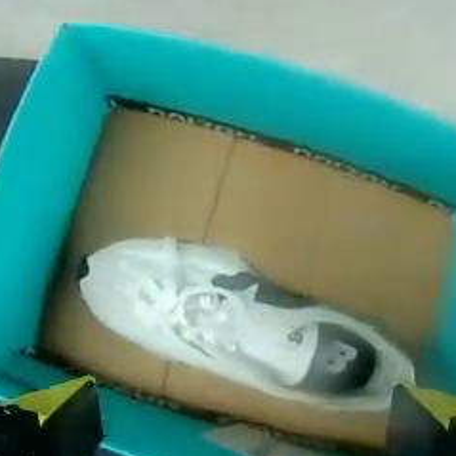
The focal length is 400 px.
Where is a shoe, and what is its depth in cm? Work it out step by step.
Position in the image: (189, 302)
Edge pixels: (228, 377), (262, 280)
Size in pixels = sqrt((262 - 228)^2 + (377 - 280)^2) = 103 px
Actual size: about 8.3 cm
Distance = focal length * actual size / size in pixels = 400 * 8.3 / 103 = 32.2 cm
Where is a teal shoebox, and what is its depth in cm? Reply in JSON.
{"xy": [96, 65], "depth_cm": 32.0}
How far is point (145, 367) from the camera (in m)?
0.369
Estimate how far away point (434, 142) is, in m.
0.289
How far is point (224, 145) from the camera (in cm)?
40.4
